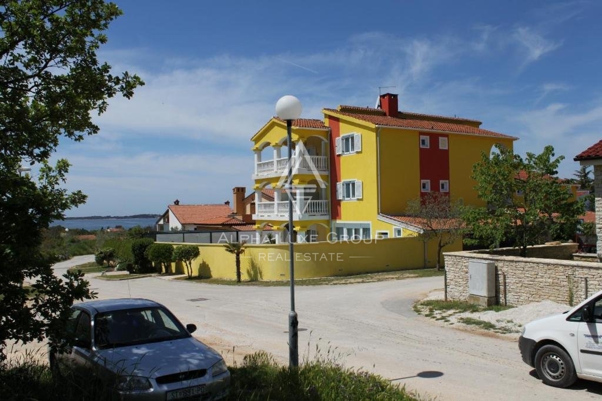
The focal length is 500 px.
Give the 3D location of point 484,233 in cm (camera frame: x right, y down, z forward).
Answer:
(642, 117, 1750)

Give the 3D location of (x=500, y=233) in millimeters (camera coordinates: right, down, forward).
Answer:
(6803, 1142, 17062)

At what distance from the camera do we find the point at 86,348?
748cm

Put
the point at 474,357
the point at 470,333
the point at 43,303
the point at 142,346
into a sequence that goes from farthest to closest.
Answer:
1. the point at 470,333
2. the point at 474,357
3. the point at 142,346
4. the point at 43,303

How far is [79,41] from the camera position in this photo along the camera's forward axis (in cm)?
844

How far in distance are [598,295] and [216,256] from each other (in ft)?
75.2

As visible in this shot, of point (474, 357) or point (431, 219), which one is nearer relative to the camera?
point (474, 357)

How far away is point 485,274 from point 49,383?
12.5 metres

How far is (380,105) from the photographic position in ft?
123

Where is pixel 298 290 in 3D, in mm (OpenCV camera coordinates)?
(-113, 3877, 21438)

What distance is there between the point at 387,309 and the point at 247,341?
5.86 m

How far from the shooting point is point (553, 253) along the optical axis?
20.8 metres

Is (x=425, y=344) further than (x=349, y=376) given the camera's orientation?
Yes

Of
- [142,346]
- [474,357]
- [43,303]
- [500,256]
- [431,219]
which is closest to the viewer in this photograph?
[43,303]

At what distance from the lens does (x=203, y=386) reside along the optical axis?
260 inches

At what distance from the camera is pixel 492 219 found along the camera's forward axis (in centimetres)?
1761

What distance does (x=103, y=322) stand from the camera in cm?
764

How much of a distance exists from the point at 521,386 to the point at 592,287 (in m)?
5.78

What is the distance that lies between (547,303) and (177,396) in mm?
10812

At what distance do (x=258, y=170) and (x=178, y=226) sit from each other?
84.3ft

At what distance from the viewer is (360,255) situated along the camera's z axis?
26828 mm

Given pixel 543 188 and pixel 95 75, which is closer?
pixel 95 75

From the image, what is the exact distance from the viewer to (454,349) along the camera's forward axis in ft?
36.4
